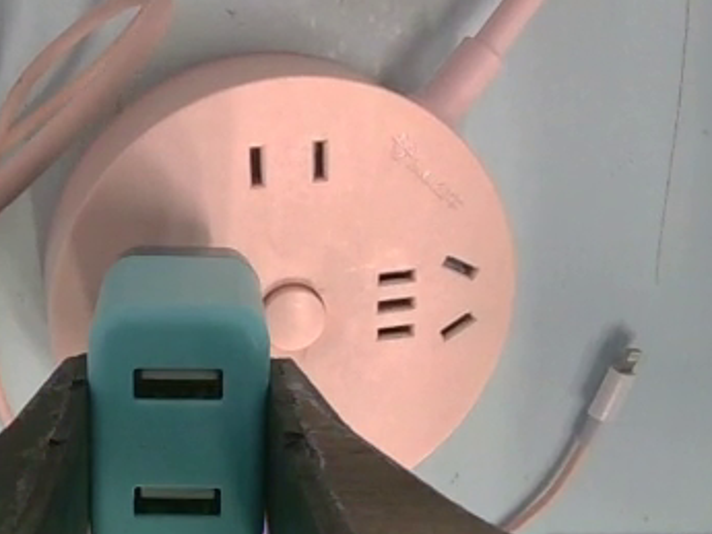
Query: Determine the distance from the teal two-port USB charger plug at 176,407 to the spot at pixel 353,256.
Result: 3 inches
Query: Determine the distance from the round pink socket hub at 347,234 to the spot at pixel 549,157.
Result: 3 inches
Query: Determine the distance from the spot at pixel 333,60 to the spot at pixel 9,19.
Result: 3 inches
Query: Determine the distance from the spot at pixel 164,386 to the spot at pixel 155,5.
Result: 4 inches
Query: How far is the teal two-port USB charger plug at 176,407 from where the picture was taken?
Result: 5 inches
